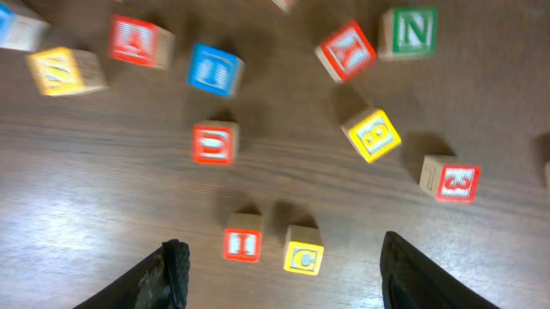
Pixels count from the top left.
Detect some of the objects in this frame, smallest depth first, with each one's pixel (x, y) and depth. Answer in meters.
- green letter block: [407, 32]; 0.194 m
- red letter block: [347, 51]; 0.198 m
- red letter block: [135, 41]; 0.202 m
- blue letter block: [212, 69]; 0.205 m
- yellow letter block: [58, 71]; 0.209 m
- yellow letter block: [370, 131]; 0.212 m
- red letter block: [216, 142]; 0.219 m
- red letter block: [446, 178]; 0.219 m
- red letter block: [242, 234]; 0.238 m
- yellow letter block: [304, 249]; 0.239 m

